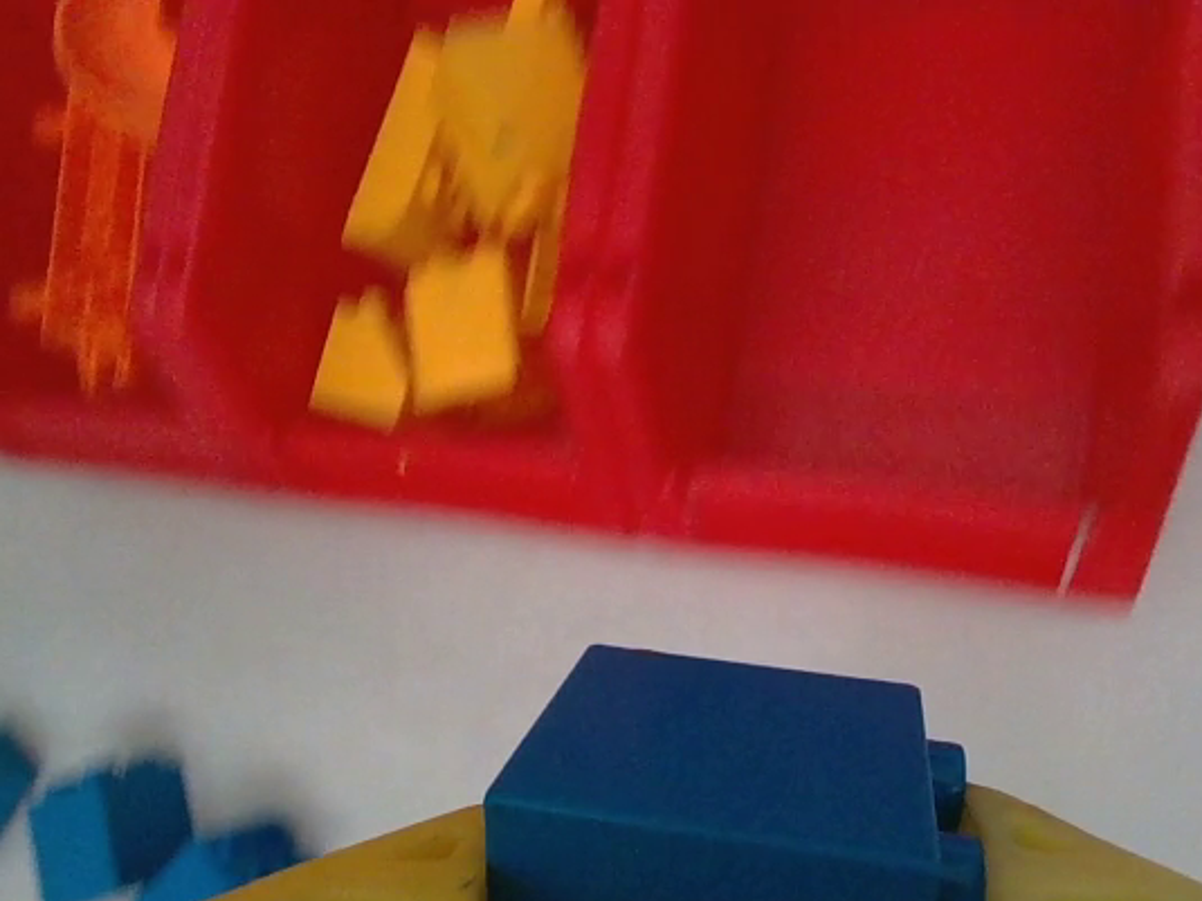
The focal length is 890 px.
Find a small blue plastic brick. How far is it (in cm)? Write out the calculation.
Location: (106, 827)
Edge pixels: (89, 772), (128, 887)
Apparent span = √((128 − 89)² + (887 − 772)²) = 121 px
Actual span ≈ 3.8 cm
Distance from the camera = focal length × actual span ÷ apparent span = 890 × 3.8 ÷ 121 = 28.0 cm
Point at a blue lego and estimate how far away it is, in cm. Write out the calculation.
Location: (726, 877)
Edge pixels: (488, 860), (982, 860)
Apparent span = 982 − 488 = 494 px
Actual span ≈ 4.3 cm
Distance from the camera = focal length × actual span ÷ apparent span = 890 × 4.3 ÷ 494 = 7.7 cm
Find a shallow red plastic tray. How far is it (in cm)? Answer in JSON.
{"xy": [886, 308], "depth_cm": 24.7}
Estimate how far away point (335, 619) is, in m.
0.29
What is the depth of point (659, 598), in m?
0.26
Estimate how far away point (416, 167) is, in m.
0.26
